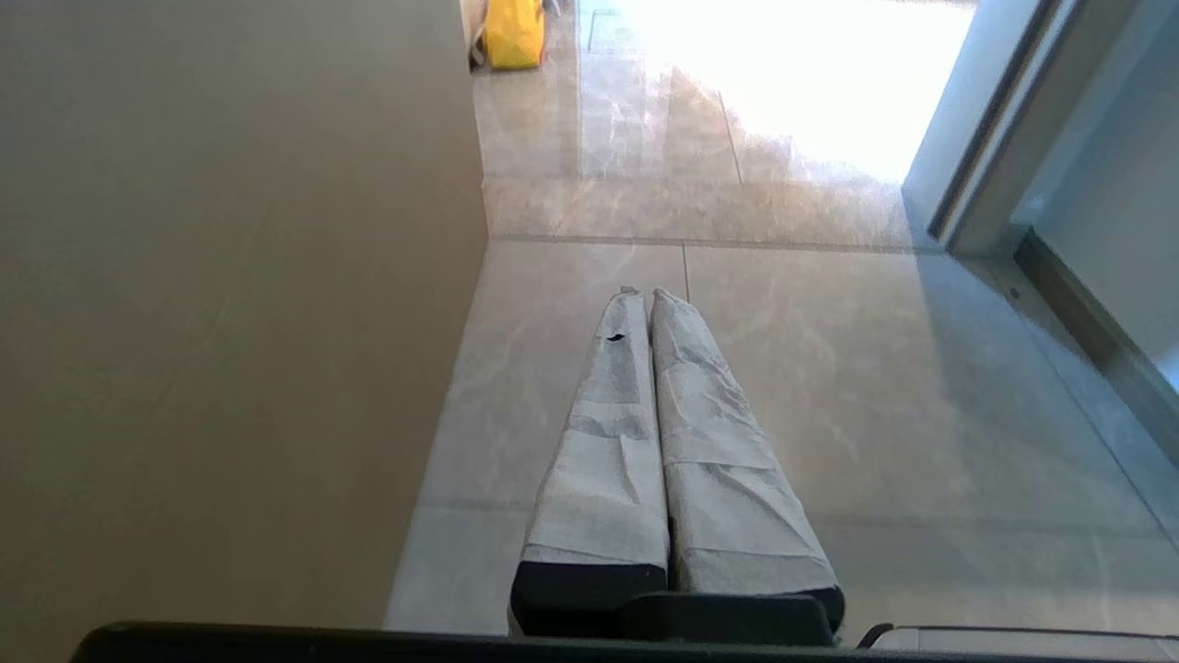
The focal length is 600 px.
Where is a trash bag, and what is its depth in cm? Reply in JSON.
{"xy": [513, 29], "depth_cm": 177.0}
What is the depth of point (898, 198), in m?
1.364
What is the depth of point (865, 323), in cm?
107.3
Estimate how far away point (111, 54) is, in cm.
30.4
